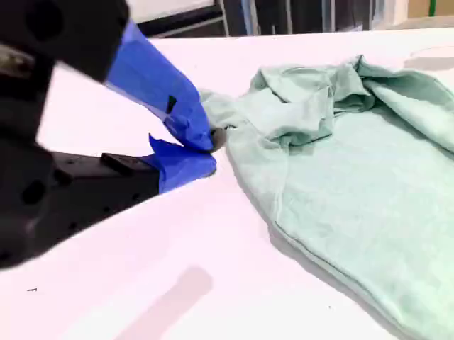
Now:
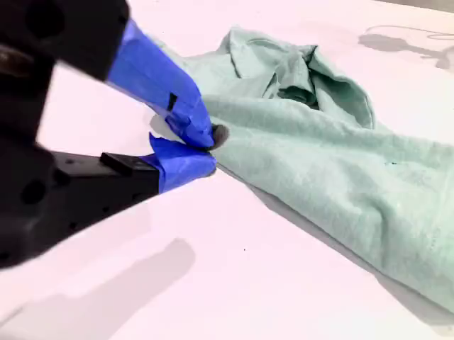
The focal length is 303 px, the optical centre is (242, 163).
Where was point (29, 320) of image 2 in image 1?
out of view
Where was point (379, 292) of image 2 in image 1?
out of view
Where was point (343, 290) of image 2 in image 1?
out of view
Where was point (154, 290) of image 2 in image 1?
out of view
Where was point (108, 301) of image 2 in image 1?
out of view
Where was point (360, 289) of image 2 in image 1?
out of view
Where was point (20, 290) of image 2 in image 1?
out of view
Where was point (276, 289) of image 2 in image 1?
out of view
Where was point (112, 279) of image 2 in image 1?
out of view
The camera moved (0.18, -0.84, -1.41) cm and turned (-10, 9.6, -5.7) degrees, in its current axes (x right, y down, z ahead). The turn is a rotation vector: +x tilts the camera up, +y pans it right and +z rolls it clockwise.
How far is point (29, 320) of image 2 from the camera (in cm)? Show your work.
Match in image 1: out of view, so can't triangulate
Estimated depth: about 12.6 cm
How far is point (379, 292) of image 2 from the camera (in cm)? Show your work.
Match in image 1: out of view, so can't triangulate
Estimated depth: about 13.3 cm
